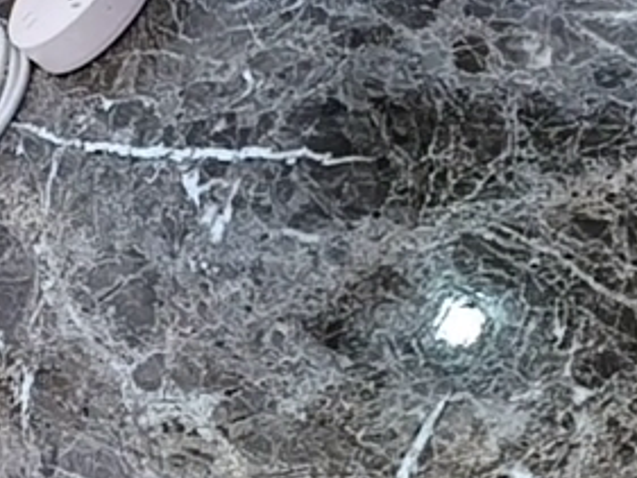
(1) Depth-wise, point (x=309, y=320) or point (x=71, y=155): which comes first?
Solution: point (x=309, y=320)
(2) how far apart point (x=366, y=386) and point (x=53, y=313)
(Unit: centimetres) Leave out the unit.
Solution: 17.1
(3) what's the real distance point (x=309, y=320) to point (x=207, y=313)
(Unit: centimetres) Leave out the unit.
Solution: 4.7
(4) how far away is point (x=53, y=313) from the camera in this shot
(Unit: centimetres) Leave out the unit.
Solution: 34.9
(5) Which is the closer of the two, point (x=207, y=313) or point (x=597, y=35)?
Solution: point (x=597, y=35)
